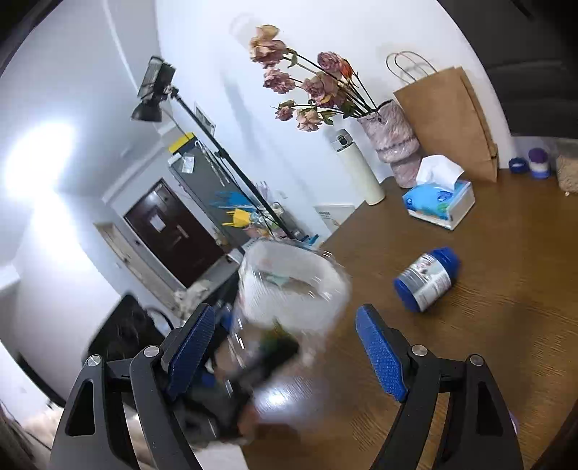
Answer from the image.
(1) Pixel column 171, row 305: more than 8 m from the lens or not?
Solution: No.
(2) If I'm looking through this camera, how far away is pixel column 289, row 212?
Solution: Roughly 1.90 m.
(3) Is it the case that pixel column 367, row 238 lies farther from the camera than pixel column 459, row 183?
Solution: Yes.
(4) What distance is pixel column 233, row 173 from the camera at?
Solution: Roughly 2.57 m.
(5) How much is the distance from pixel column 459, row 183 to pixel column 171, row 305?
Solution: Roughly 4.15 m.
(6) camera to pixel column 175, row 258 distance pls
Solution: Roughly 3.90 m.
